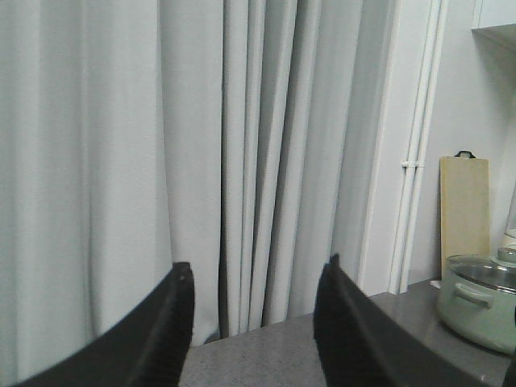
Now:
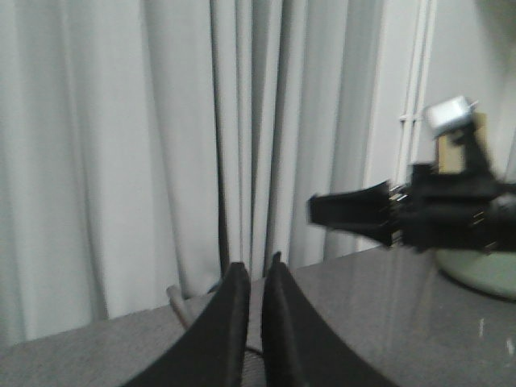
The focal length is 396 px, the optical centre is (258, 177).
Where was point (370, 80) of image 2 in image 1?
[372, 129]
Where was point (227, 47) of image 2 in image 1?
[234, 101]
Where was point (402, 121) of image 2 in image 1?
[404, 167]
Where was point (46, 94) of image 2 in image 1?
[59, 146]
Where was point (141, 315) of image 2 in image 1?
hidden
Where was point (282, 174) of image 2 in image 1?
[284, 220]
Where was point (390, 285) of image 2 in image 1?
hidden
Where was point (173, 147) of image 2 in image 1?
[178, 193]
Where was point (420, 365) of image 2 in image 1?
out of view
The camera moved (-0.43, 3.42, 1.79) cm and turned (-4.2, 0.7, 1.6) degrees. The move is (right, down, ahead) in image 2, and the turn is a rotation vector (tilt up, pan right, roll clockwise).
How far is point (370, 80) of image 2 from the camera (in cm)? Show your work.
In image 1: (372, 129)
Lens distortion: small
Corrected for the turn = (372, 129) rotated by (4.2, -0.7, -1.6) degrees = (366, 96)
Parallax in y = 96 - 80 = 16 px
Pixels from centre = 96 - 177 = -81 px
Depth = (focal length * move down - pixels from centre * move ahead) / parallax = (396 * 3.42 - (-81) * 1.79) / 16 = (1354.32 - (-144.99)) / 16 = 1499.31 / 16 = 93.7 cm
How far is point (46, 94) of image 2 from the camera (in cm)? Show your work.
In image 1: (59, 146)
Lens distortion: small
Corrected for the turn = (59, 146) rotated by (4.2, -0.7, -1.6) degrees = (50, 122)
Parallax in y = 122 - 94 = 28 px
Pixels from centre = 122 - 177 = -55 px
Depth = (focal length * move down - pixels from centre * move ahead) / parallax = (396 * 3.42 - (-55) * 1.79) / 28 = (1354.32 - (-98.45)) / 28 = 1452.77 / 28 = 51.9 cm
